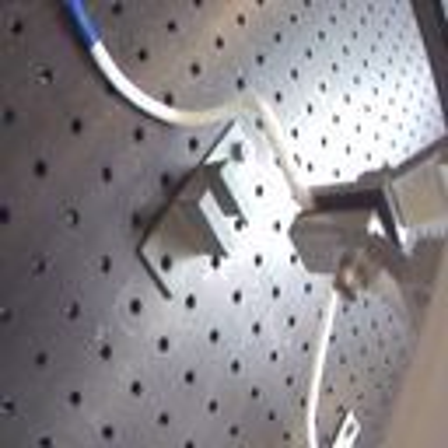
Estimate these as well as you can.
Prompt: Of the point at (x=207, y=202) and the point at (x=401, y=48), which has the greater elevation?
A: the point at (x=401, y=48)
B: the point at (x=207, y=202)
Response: B: the point at (x=207, y=202)

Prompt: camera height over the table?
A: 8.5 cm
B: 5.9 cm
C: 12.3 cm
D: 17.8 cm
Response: D: 17.8 cm

